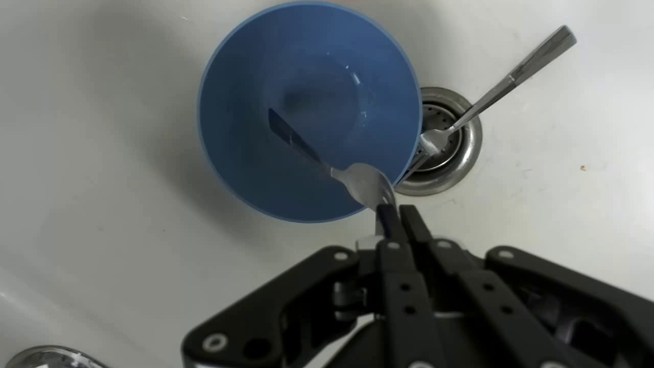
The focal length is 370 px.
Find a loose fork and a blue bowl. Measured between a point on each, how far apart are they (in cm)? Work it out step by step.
Loose fork: at (486, 102), depth ≈ 34.7 cm
Blue bowl: at (241, 102), depth ≈ 32.0 cm
Gap in the image plane ≈ 22.0 cm
Depth gap = 34.7 − 32.0 = 2.7 cm
Total distance = √(gap in the image plane² + depth gap²) = √(22.0² + 2.7²) = 22.2 cm
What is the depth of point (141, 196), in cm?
28.8
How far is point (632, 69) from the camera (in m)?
0.332
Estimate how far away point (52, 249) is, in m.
0.209
